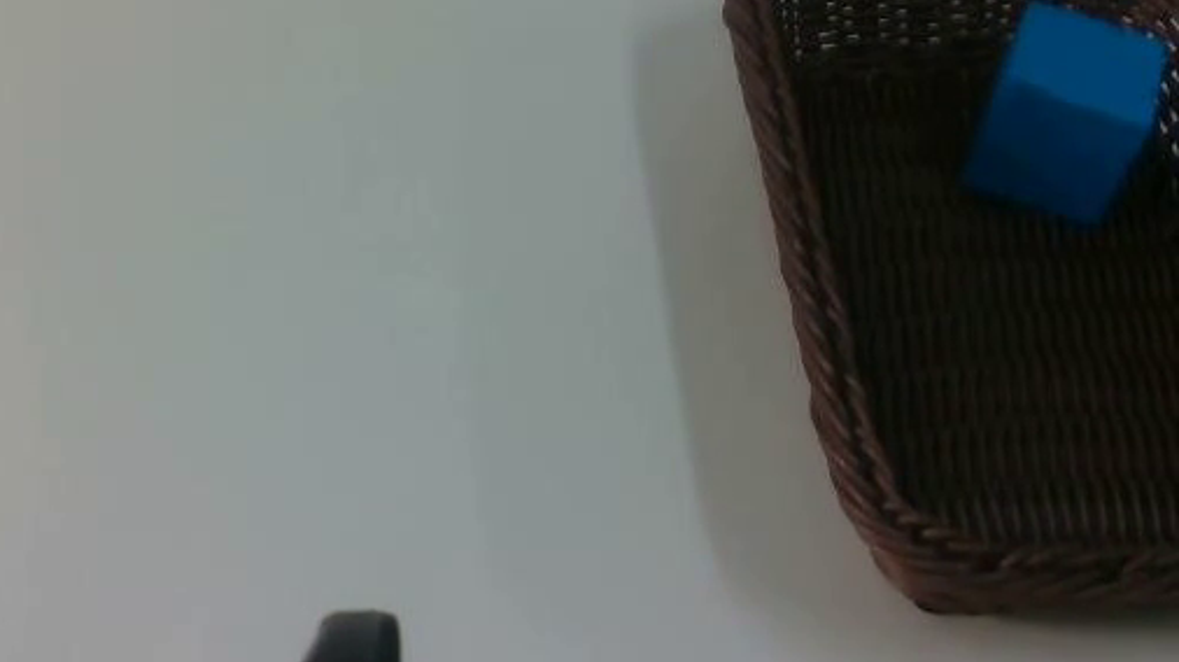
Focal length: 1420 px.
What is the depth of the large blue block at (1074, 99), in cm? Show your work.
Actual size ≈ 7.0 cm
Edges: (1037, 210), (1102, 20)
Size in the image = √((1102 − 1037)² + (210 − 20)²) = 201 px
Depth = focal length × actual size / size in the image = 1420 × 7.0 / 201 = 49.5 cm
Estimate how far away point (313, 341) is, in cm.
50.4
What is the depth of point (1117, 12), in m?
0.566
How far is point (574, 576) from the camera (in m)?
0.444
